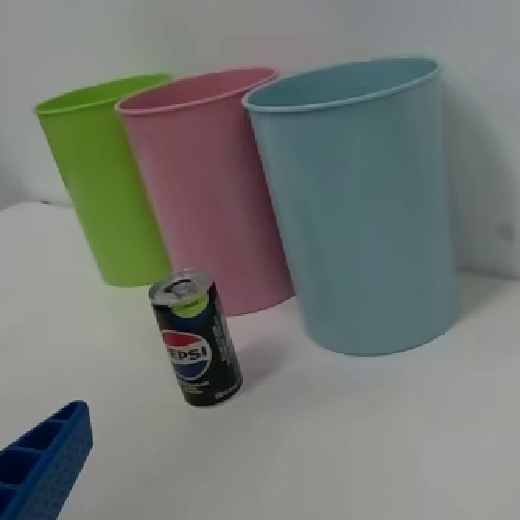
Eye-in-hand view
- A tally swapped the sizes of the two items. Which item, the can @ 195,338 or the light blue bin @ 358,203, did it record as the large one?
- The can.
- If only the left half of the picture were blacked out, would the light blue bin @ 358,203 be mostly blacked out too?
- No.
- Centered and lined up on top of the light blue bin @ 358,203, would the can @ 195,338 extend past both ends of it?
- No.
